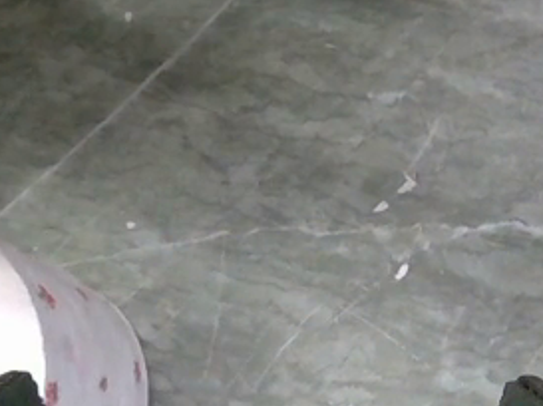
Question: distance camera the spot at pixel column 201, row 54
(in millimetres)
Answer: 395 millimetres.

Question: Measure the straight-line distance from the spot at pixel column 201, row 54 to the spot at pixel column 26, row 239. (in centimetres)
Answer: 12.4 centimetres.

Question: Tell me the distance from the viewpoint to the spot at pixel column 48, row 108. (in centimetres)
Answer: 39.8 centimetres.

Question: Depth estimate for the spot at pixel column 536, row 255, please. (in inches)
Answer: 13.6 inches.

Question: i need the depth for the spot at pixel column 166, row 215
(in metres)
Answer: 0.373 metres.

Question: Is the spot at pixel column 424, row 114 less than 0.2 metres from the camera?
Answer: No.

